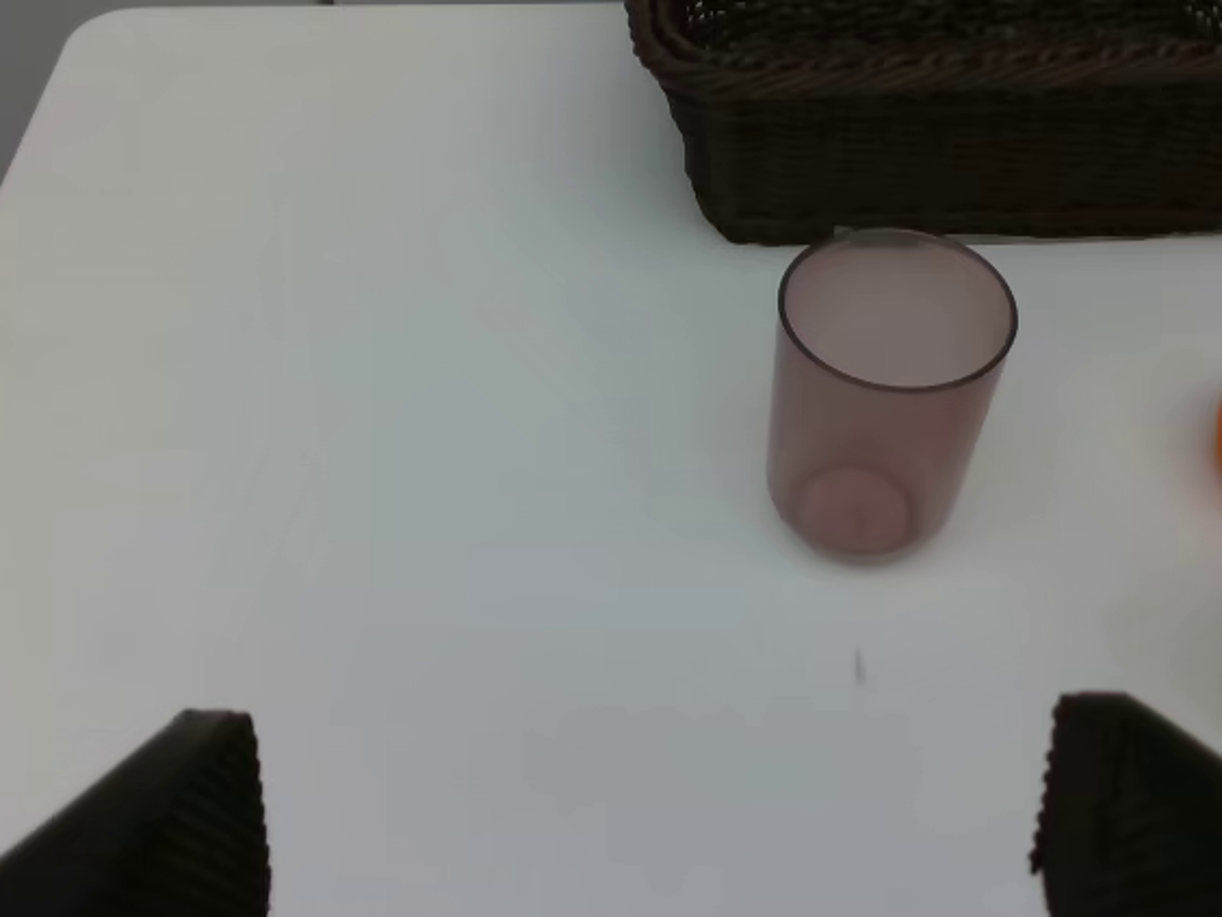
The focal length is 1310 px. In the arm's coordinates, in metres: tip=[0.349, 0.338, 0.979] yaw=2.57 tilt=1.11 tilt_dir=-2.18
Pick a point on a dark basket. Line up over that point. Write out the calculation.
Dark basket: pixel (1051, 66)
Spot straight below the gripper: below the image
Offset right in the image ≈ 0.156 m
Offset up in the image ≈ 0.326 m
Image right, in the arm's axes = (cos(yaw), sin(yaw)) = (cos(2.57), sin(2.57)) = (-0.841, 0.541)
Image up, in the arm's axes = (-sin(yaw), cos(yaw)) = (-0.541, -0.841)
Move = offset right · image right + offset up · image up = 0.156 · (-0.841, 0.541) + 0.326 · (-0.541, -0.841) = (-0.308, -0.190) m
Goal = tip + move = (0.349, 0.338) + (-0.308, -0.190) = (0.041, 0.148) m
Distance to move = √((-0.308)² + (-0.190)²) = 0.362 m
Lined up before moving (within 0.02 m)? 0.362 ≥ 0.02, so no
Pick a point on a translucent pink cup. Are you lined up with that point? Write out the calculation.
Translucent pink cup: pixel (898, 317)
Spot straight below the gripper: below the image
Offset right in the image ≈ 0.096 m
Offset up in the image ≈ 0.229 m
Image right, in the arm's axes = (cos(yaw), sin(yaw)) = (cos(2.57), sin(2.57)) = (-0.841, 0.541)
Image up, in the arm's axes = (-sin(yaw), cos(yaw)) = (-0.541, -0.841)
Move = offset right · image right + offset up · image up = 0.096 · (-0.841, 0.541) + 0.229 · (-0.541, -0.841) = (-0.205, -0.141) m
Goal = tip + move = (0.349, 0.338) + (-0.205, -0.141) = (0.144, 0.197) m
Distance to move = √((-0.205)² + (-0.141)²) = 0.249 m
Lined up (within 0.02 m)? 0.249 ≥ 0.02, so no
